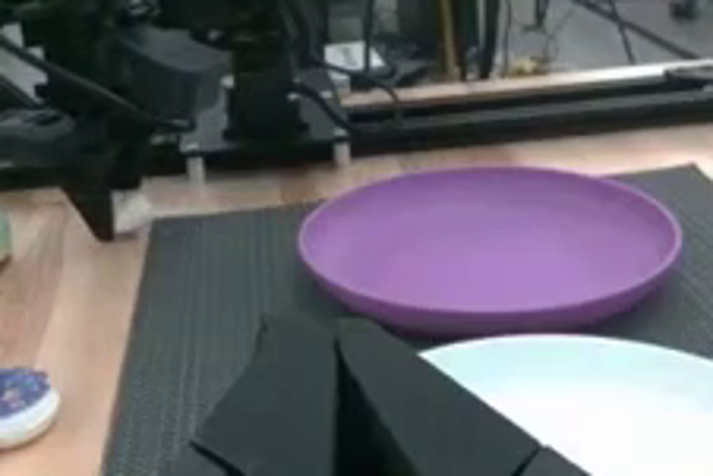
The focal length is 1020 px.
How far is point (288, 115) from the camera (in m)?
0.764
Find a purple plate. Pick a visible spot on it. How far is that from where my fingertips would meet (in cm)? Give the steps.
Where the fingertips would meet: at (328, 355), depth: about 10.9 cm
Purple plate: at (490, 250), depth: about 56.1 cm
Ahead = object depth - fingertip depth = 56.1 - 10.9 = 45.2 cm
Right of the fingertips: about 13.3 cm
Down from the fingertips: about 2.0 cm
Straight-line distance = sqrt(ahead^2 + right^2 + down^2) = sqrt(45.2^2 + 13.3^2 + 2.0^2) = 47.2 cm
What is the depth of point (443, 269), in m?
0.547
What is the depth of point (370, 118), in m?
0.797
